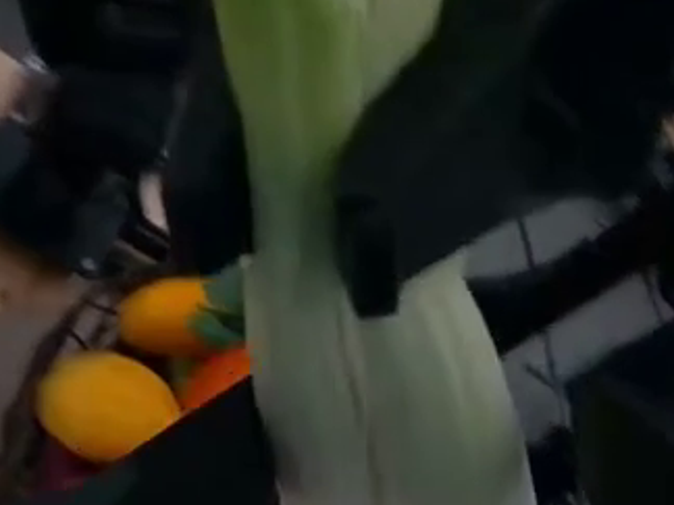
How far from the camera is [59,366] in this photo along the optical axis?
14.41 inches

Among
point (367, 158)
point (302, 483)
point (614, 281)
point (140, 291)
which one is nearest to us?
point (367, 158)

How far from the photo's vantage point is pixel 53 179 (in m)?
0.522

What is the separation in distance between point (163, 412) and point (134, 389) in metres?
0.021

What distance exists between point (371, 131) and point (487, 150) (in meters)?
0.017

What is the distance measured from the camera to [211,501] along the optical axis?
0.073 m

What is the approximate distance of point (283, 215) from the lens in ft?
0.246

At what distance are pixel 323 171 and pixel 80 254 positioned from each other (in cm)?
51.2

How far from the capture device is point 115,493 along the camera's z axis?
0.064m

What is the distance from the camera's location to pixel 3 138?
540 mm

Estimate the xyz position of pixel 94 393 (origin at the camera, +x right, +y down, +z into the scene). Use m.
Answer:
(-0.127, 0.075, 0.356)

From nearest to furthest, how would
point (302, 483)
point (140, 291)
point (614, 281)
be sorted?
point (302, 483), point (140, 291), point (614, 281)

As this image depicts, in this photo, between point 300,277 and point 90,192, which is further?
point 90,192

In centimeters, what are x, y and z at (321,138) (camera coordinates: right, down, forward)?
(-0.1, -1.2, 7.0)

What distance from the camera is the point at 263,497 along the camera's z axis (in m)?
0.095

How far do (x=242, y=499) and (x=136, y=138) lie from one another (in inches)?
16.81

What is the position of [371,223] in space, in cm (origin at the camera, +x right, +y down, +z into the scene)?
(0.3, -0.3, 6.4)

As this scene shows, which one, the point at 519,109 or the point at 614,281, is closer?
the point at 519,109

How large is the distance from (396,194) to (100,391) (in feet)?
1.087

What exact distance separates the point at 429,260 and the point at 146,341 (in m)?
0.386

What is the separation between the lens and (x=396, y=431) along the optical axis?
0.087 meters

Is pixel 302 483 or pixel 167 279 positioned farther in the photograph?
pixel 167 279

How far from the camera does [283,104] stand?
0.227ft
